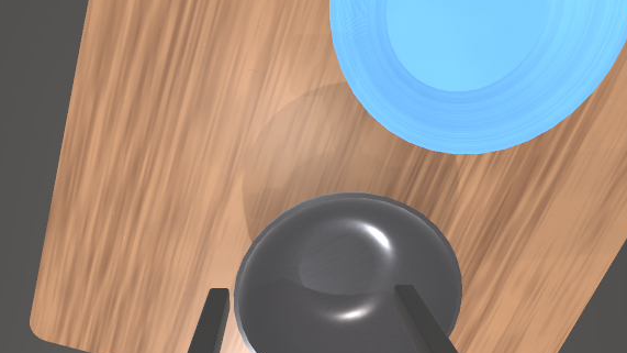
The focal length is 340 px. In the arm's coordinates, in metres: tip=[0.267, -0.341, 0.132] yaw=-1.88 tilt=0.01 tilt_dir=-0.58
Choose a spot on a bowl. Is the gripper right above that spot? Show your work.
Bowl: at (343, 284)
Going straight down, the gripper lands at: (298, 209)
Gap right in the image ≈ 0.035 m
Gap up in the image ≈ -0.071 m
Image right, in the arm's axes = (cos(yaw), sin(yaw)) = (cos(-1.88), sin(-1.88)) = (-0.304, -0.953)
Image up, in the arm's axes = (-sin(yaw), cos(yaw)) = (0.953, -0.304)
Move = gap right * image right + gap up * image up = 0.035 * (-0.304, -0.953) + (-0.071) * (0.953, -0.304) = (-0.078, -0.012) m
Target = tip + move = (0.267, -0.341) + (-0.078, -0.012) = (0.189, -0.353) m
Distance to move = sqrt((-0.078)^2 + (-0.012)^2) = 0.079 m
Lined up (within 0.02 m)? 0.079 >= 0.02, so no
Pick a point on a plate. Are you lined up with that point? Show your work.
Plate: at (477, 50)
Going straight down, the gripper lands at: (298, 209)
Gap right in the image ≈ 0.119 m
Gap up in the image ≈ 0.099 m
Image right, in the arm's axes = (cos(yaw), sin(yaw)) = (cos(-1.88), sin(-1.88)) = (-0.304, -0.953)
Image up, in the arm's axes = (-sin(yaw), cos(yaw)) = (0.953, -0.304)
Move = gap right * image right + gap up * image up = 0.119 * (-0.304, -0.953) + 0.099 * (0.953, -0.304) = (0.058, -0.144) m
Target = tip + move = (0.267, -0.341) + (0.058, -0.144) = (0.325, -0.485) m
Distance to move = sqrt(0.058^2 + (-0.144)^2) = 0.155 m
Lined up (within 0.02 m)? 0.155 >= 0.02, so no
